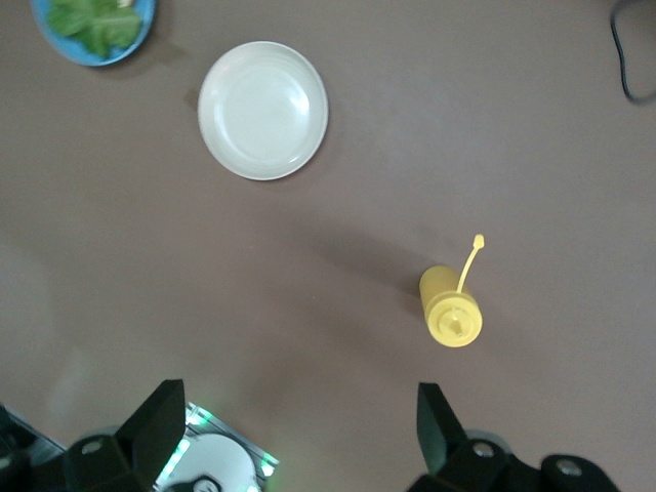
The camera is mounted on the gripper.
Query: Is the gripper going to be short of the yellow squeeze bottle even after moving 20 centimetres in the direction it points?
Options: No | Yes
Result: Yes
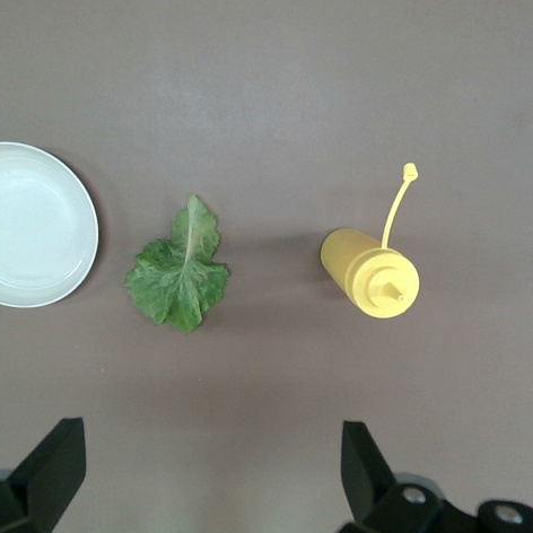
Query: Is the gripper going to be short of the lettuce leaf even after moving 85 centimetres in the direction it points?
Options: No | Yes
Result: No
